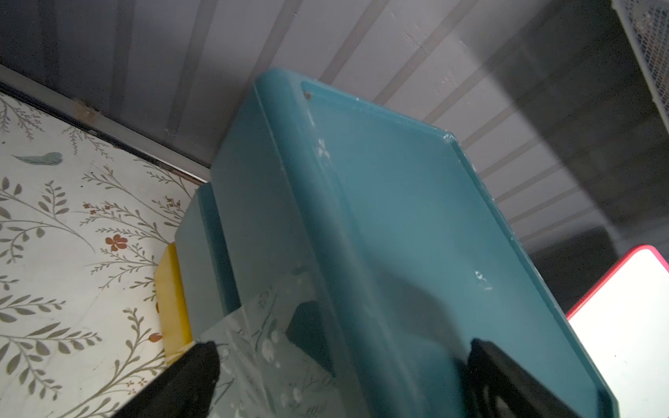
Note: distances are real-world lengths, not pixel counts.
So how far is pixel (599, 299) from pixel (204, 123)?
The straight-line distance between pixel (599, 299) and pixel (204, 123) is 21.9 inches.
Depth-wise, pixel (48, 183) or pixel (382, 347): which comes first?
Comparing how far pixel (48, 183) and pixel (382, 347) are from the camera, the nearer is pixel (382, 347).
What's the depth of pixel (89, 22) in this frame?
The scene depth at pixel (89, 22) is 9.1 inches.
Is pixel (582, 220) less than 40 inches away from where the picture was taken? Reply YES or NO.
YES.
